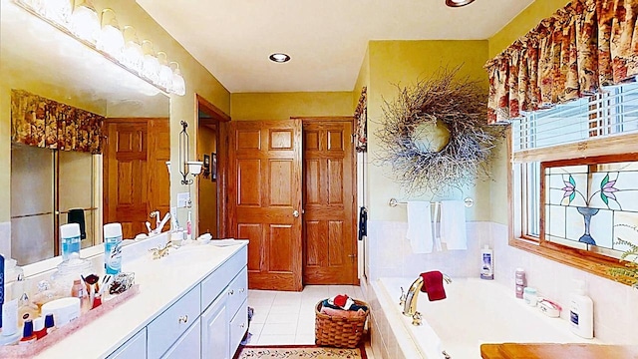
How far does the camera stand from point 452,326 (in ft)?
8.41

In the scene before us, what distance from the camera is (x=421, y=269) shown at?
114 inches

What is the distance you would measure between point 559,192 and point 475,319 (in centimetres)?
101

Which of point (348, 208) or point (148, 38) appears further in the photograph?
point (348, 208)

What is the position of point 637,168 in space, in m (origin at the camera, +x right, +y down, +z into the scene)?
(1.43, -0.05, 1.69)

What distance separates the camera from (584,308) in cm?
184

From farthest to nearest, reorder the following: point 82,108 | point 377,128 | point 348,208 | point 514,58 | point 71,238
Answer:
1. point 348,208
2. point 377,128
3. point 514,58
4. point 82,108
5. point 71,238

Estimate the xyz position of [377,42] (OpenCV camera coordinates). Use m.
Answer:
(0.45, -1.06, 2.91)

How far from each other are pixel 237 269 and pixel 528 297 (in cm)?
192

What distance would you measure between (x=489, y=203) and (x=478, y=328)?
0.93m

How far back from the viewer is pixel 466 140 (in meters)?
2.66

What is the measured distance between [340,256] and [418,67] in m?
2.51

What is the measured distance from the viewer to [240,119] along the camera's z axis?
4.58 meters

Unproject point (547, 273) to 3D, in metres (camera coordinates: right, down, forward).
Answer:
(1.34, 0.55, 2.21)

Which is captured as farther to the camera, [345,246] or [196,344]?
[345,246]

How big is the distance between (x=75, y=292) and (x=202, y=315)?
71cm

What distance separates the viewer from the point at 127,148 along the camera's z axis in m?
2.15

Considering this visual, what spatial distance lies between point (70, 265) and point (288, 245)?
9.83 ft

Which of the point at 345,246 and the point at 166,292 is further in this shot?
the point at 345,246

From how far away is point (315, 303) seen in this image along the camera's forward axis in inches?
155

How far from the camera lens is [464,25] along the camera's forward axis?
104 inches

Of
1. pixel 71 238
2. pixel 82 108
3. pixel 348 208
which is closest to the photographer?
pixel 71 238

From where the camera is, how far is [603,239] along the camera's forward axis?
6.21 ft
